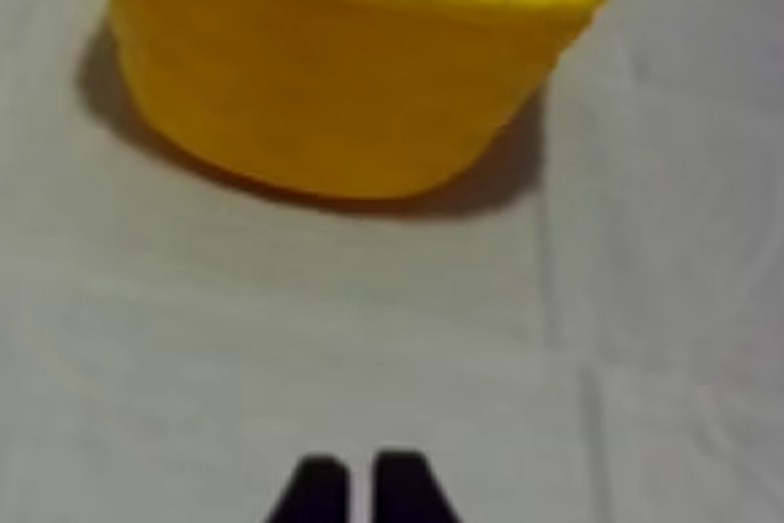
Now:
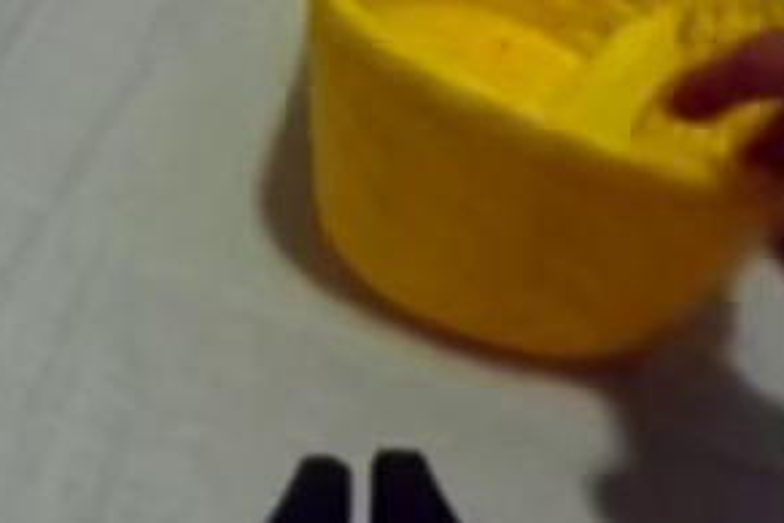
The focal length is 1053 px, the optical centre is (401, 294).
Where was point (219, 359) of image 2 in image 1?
[93, 352]
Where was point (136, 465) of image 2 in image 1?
[22, 471]
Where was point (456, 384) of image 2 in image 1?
[335, 339]
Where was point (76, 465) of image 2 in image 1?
out of view
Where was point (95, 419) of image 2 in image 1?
out of view
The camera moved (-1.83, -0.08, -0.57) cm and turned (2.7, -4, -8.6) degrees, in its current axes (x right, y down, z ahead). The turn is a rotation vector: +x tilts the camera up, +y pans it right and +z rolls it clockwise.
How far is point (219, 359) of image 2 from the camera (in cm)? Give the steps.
Same point in image 1: (93, 352)
Lens distortion: too large to triangulate
Depth by eye ≈ 31.9 cm
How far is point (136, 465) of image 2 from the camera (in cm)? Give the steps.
Same point in image 1: (22, 471)
Lens distortion: too large to triangulate
Depth by eye ≈ 28.7 cm
